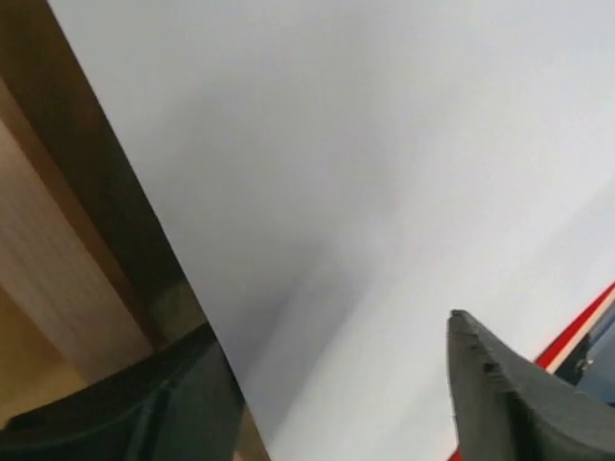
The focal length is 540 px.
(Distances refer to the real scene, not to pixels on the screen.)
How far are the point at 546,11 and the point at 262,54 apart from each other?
126 mm

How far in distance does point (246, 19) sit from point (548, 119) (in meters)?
0.155

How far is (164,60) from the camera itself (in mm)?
108

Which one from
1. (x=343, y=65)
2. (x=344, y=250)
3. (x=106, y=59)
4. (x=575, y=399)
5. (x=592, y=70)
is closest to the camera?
(x=575, y=399)

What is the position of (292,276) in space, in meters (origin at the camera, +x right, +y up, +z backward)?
(-0.004, -0.013, -0.151)

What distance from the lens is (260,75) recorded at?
0.122m

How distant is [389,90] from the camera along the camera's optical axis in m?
0.150

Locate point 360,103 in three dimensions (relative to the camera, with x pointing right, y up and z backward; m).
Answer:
(0.015, 0.034, -0.144)

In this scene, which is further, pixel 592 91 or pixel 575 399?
pixel 592 91

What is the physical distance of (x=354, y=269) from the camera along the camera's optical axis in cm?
16.9

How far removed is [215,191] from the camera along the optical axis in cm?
12.5

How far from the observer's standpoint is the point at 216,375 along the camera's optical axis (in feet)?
0.374

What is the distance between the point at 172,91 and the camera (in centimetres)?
11.1

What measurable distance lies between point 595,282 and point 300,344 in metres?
0.273

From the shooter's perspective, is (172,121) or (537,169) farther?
(537,169)

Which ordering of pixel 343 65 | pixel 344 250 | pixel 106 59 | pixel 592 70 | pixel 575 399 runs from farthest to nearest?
pixel 592 70 > pixel 344 250 > pixel 343 65 > pixel 106 59 > pixel 575 399

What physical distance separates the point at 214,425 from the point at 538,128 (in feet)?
0.579

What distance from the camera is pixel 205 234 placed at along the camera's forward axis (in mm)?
127

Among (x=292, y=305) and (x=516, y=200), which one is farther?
(x=516, y=200)

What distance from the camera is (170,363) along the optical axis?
0.103 m

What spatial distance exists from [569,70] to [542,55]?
0.026 metres

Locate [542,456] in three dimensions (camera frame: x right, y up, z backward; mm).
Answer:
(29, -28, -63)
